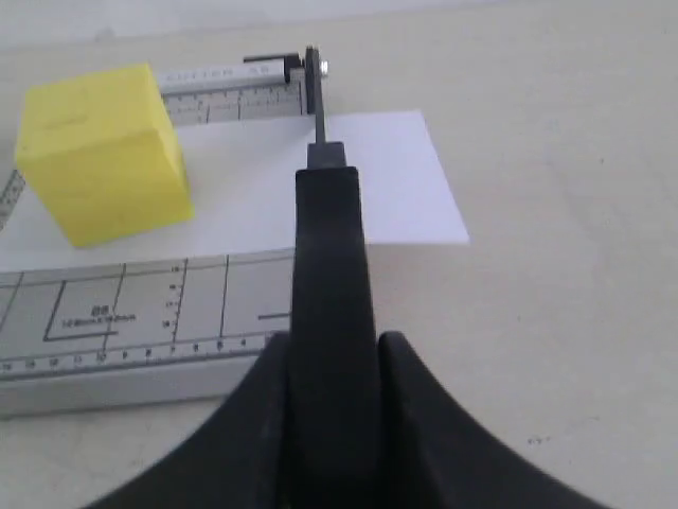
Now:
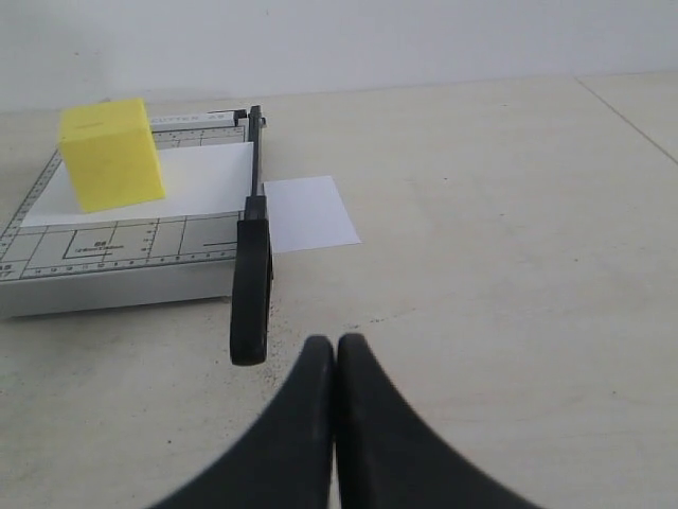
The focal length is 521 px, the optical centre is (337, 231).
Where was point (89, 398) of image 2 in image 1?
out of view
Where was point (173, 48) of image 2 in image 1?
out of view
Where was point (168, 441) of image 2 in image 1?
out of view
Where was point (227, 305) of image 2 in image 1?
hidden
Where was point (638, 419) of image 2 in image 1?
out of view
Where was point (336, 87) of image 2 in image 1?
[415, 4]
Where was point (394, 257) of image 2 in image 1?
[544, 311]
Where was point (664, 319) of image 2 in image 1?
out of view
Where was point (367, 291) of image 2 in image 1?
[510, 379]
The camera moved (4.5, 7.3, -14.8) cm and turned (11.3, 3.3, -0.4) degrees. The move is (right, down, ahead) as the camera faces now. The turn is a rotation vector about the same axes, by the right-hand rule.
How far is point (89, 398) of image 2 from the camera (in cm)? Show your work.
Match in image 1: out of view, so can't triangulate
Depth by eye ≈ 31.6 cm
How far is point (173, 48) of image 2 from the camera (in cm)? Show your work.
Match in image 1: out of view, so can't triangulate
Depth by eye ≈ 60.7 cm
